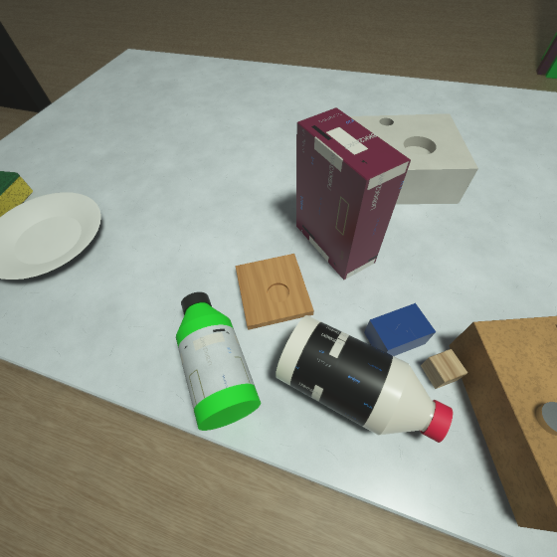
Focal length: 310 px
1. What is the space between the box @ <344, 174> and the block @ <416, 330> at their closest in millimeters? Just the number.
69
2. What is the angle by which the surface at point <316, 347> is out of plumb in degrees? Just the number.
85
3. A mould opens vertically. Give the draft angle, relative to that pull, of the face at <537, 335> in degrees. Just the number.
90
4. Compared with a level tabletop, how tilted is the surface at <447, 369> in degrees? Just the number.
0
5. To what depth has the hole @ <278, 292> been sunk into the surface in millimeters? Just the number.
4
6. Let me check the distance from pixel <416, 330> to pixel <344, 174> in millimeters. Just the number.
165
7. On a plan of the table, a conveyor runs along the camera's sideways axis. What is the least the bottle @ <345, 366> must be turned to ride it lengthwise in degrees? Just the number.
30
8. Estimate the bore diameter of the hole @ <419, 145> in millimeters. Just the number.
43
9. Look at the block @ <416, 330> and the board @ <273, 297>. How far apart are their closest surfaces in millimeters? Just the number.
58
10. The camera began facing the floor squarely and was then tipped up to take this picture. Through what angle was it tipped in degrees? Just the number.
34
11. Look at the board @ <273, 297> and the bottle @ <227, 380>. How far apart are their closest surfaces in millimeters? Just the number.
18
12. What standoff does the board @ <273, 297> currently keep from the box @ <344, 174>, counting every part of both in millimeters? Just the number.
31
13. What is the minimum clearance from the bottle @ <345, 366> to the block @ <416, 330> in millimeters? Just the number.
8
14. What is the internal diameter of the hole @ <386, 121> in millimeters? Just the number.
21
